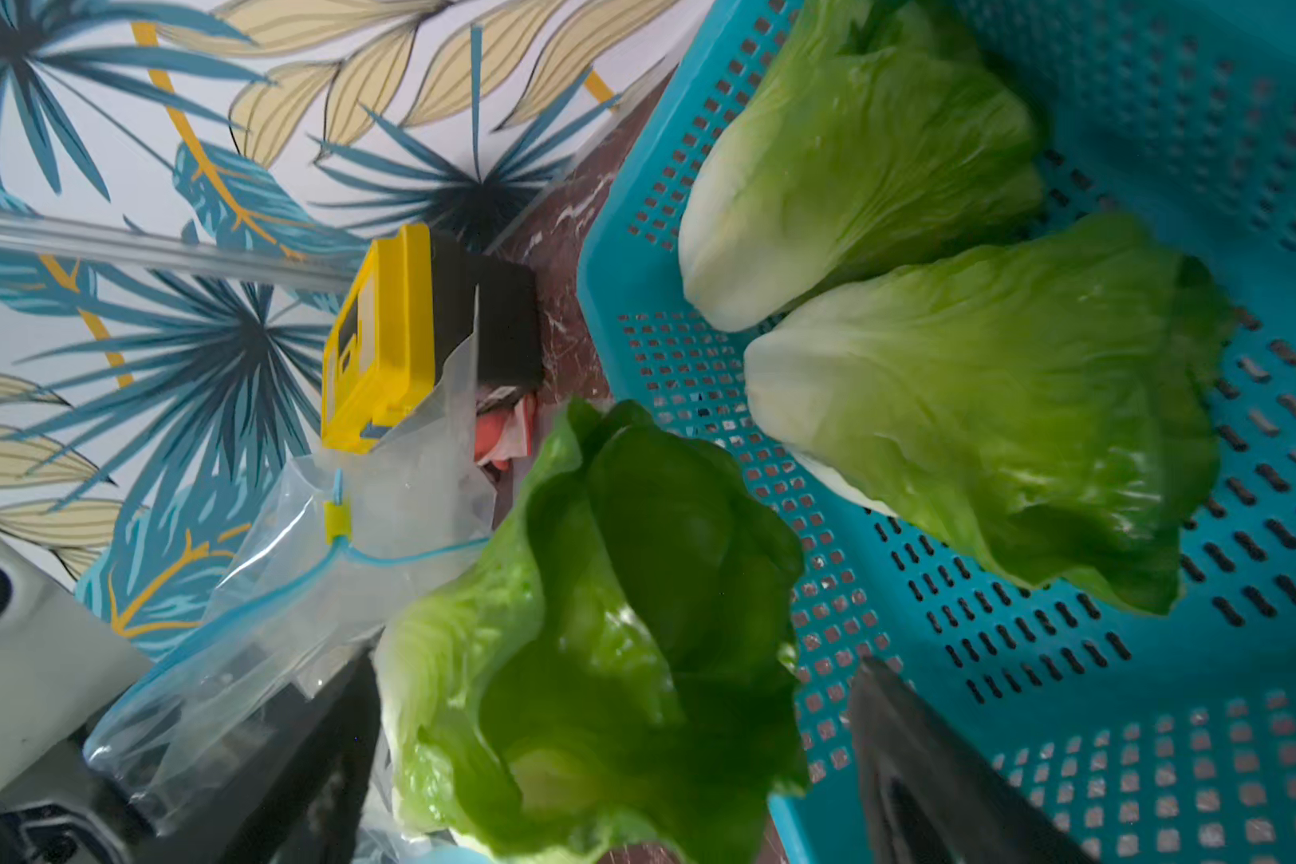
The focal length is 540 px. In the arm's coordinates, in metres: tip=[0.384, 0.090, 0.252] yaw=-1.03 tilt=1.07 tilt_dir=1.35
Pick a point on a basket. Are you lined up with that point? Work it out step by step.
Basket: pixel (1183, 735)
Spot straight below the gripper: (787, 638)
Gap right in the picture: about 0.038 m
Gap up in the picture: about -0.045 m
Picture right, in the arm's axes = (cos(yaw), sin(yaw)) = (cos(-1.03), sin(-1.03)) = (0.515, -0.857)
Picture up, in the arm's axes = (-sin(yaw), cos(yaw)) = (0.857, 0.515)
Move = gap right * picture right + gap up * picture up = 0.038 * (0.515, -0.857) + (-0.045) * (0.857, 0.515) = (-0.019, -0.056) m
Target = tip + move = (0.384, 0.090) + (-0.019, -0.056) = (0.365, 0.034) m
Distance to move = sqrt((-0.019)^2 + (-0.056)^2) = 0.059 m
Lined up (within 0.02 m)? 0.059 >= 0.02, so no
